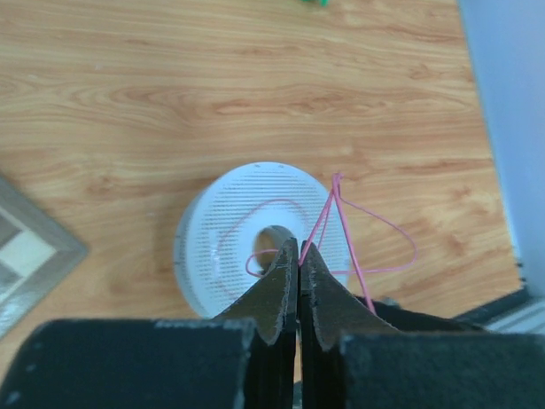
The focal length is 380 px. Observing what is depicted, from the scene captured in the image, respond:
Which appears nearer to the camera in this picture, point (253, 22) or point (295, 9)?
point (253, 22)

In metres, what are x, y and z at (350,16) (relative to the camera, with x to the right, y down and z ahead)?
(0.129, -0.310, 0.621)

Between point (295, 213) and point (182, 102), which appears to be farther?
point (182, 102)

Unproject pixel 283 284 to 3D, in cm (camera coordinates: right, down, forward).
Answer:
(0.3, 2.1, 9.9)

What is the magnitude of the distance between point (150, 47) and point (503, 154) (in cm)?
70.5

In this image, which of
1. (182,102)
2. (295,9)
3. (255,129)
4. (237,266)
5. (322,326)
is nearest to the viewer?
(322,326)

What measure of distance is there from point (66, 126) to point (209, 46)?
202mm

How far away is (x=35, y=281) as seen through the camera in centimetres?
36.6

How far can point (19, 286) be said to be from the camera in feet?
1.184

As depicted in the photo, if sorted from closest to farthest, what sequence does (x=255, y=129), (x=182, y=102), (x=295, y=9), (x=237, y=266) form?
1. (x=237, y=266)
2. (x=182, y=102)
3. (x=255, y=129)
4. (x=295, y=9)

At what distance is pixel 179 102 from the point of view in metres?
0.477

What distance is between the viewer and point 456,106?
27.60 inches

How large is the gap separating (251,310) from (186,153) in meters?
0.408

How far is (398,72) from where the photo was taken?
2.128 ft

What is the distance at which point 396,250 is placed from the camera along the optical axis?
0.583 metres

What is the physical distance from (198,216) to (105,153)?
0.435 ft

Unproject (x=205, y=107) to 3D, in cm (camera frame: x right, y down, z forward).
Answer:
(-8.4, -12.2, 49.0)

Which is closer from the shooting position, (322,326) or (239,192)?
(322,326)

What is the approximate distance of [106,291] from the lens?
16.21 inches

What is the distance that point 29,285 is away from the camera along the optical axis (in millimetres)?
364

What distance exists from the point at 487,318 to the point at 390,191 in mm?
302

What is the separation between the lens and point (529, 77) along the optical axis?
28.25 inches

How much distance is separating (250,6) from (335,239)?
0.348 metres
